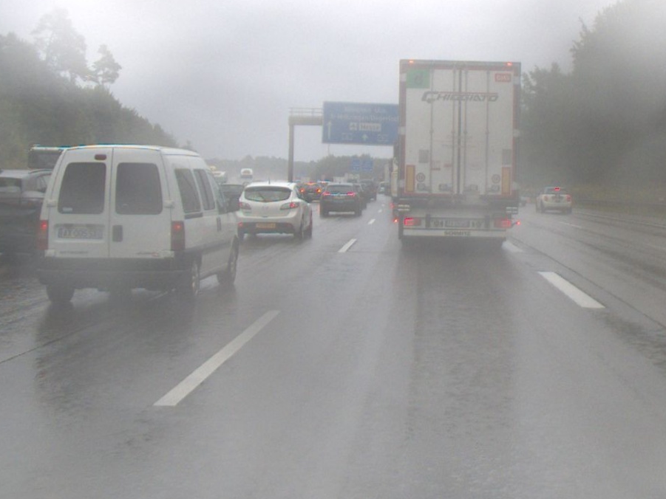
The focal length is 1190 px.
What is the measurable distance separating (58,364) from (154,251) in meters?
1.64

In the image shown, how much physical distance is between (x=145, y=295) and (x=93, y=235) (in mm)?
920

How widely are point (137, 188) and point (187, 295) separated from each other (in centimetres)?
132

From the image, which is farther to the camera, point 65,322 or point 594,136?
point 594,136

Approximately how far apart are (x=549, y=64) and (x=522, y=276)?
4342 millimetres

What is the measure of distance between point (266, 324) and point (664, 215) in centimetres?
5620

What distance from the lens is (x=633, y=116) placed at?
2422 centimetres

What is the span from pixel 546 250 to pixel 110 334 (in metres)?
13.0

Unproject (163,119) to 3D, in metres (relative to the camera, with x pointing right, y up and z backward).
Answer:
(-1.94, 1.43, -14.00)

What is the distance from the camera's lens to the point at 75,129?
1420 centimetres

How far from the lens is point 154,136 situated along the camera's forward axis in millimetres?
14078

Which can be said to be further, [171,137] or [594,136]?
[594,136]

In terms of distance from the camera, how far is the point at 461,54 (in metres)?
25.0

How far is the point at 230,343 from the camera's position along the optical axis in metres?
11.6

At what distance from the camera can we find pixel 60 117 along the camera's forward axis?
1402cm

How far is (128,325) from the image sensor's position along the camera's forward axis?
14.2m

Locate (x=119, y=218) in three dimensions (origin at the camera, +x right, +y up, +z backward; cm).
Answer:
(-245, 35, -1414)

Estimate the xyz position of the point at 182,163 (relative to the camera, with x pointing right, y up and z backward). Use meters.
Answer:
(-1.79, 0.98, -14.49)

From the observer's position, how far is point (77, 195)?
14.1 metres

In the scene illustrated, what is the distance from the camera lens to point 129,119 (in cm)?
1403
